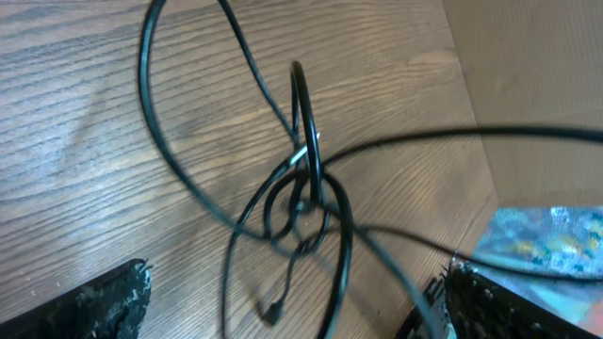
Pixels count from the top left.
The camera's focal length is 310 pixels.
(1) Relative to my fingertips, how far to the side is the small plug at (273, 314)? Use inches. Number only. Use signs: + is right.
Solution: -1.2
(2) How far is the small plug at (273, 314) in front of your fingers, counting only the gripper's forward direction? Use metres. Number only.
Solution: 0.148
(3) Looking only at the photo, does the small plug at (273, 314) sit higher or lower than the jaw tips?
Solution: lower
